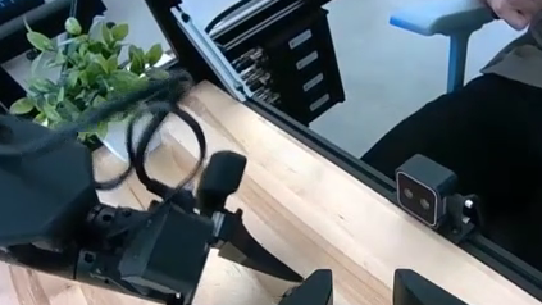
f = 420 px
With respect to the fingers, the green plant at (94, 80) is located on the left.
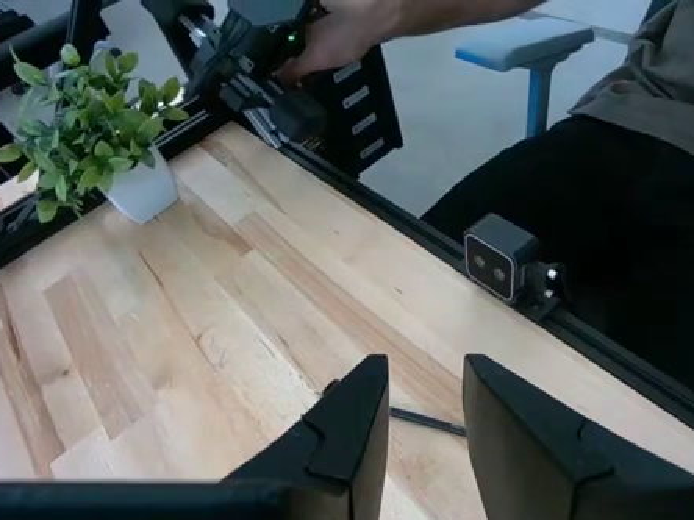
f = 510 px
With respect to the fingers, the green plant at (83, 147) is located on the left.
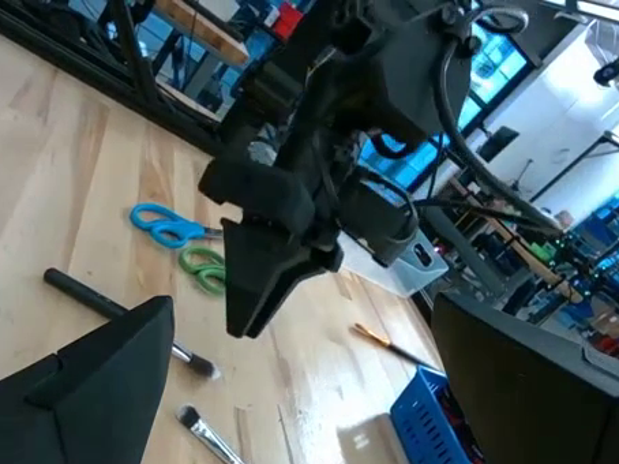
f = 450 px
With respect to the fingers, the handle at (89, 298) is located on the left.
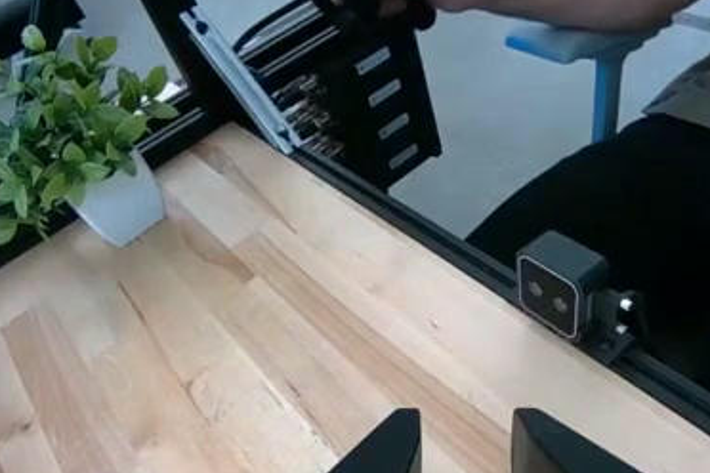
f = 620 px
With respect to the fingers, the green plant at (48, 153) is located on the left.
